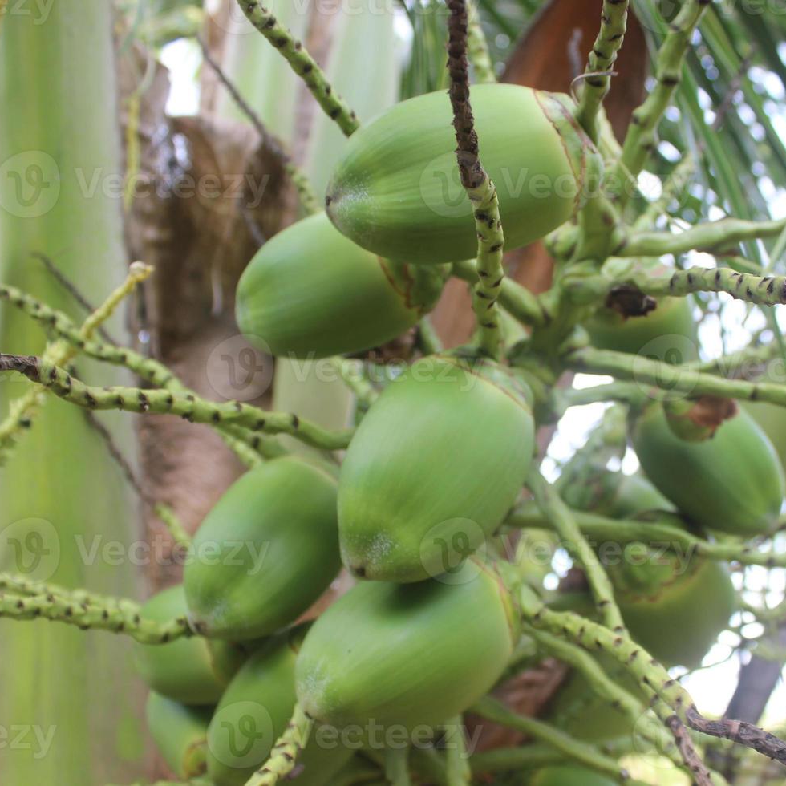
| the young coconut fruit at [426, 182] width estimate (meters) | 0.077 |
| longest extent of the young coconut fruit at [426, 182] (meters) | 0.128 |
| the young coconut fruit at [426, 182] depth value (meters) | 0.682 |
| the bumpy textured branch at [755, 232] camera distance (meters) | 0.756 |
